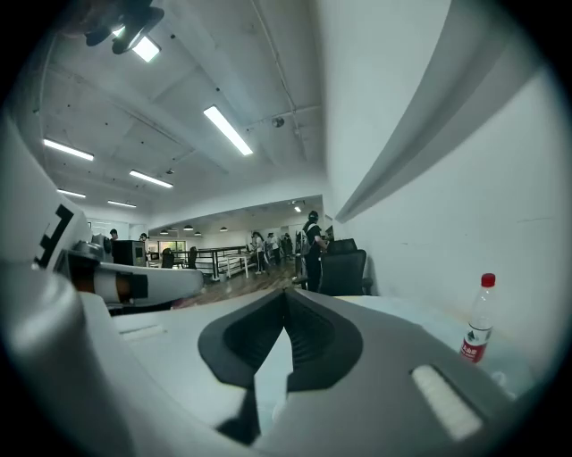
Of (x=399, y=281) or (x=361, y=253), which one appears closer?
(x=399, y=281)

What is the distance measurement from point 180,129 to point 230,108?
1.236 m

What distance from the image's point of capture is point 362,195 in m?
1.273

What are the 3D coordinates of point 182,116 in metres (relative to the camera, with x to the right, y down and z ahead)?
(-1.876, -1.968, 1.670)

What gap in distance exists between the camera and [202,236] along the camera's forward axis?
187.73 inches

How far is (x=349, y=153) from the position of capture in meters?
1.093

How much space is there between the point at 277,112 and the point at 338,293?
2790 millimetres

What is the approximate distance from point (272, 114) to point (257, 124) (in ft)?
1.031

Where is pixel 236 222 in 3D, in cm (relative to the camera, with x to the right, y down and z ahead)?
(-182.3, -9.3, 472.3)

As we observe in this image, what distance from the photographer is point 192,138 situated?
2.272m

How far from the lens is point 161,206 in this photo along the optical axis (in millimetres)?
4322

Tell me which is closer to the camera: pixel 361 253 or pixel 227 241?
pixel 361 253

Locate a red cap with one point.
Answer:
(488, 280)

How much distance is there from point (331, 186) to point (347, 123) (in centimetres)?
178.0

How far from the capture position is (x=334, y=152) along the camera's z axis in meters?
1.663

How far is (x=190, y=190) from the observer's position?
4019 mm

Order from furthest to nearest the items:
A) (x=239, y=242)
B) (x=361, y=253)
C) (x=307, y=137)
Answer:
(x=239, y=242) > (x=307, y=137) > (x=361, y=253)

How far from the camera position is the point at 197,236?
477.4cm
